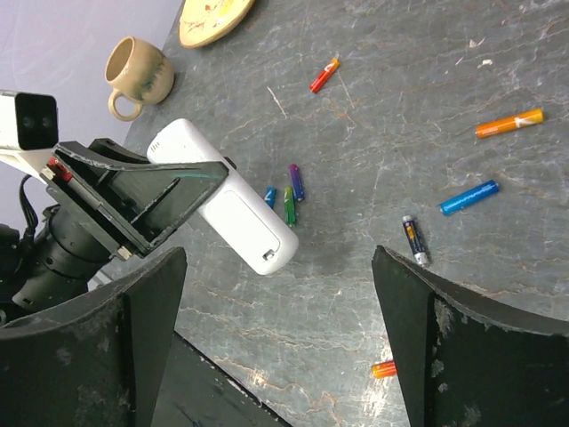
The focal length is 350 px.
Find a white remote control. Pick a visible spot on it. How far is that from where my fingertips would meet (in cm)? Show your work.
Where the fingertips would meet: at (277, 256), depth ≈ 14.9 cm
White remote control: at (236, 211), depth ≈ 26.9 cm
Forward = object depth - fingertip depth = 26.9 - 14.9 = 12.0 cm
Right of the fingertips ≈ -3.4 cm
Down from the fingertips ≈ -2.0 cm
Distance = √(forward² + right² + down²) = √(12.0² + (-3.4)² + (-2.0)²) = 12.6 cm
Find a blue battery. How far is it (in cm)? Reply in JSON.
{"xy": [473, 196], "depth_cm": 25.9}
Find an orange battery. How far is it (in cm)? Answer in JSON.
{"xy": [530, 117], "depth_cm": 25.1}
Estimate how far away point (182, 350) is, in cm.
40.8
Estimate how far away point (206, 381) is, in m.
0.37
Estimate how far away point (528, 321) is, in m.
0.07
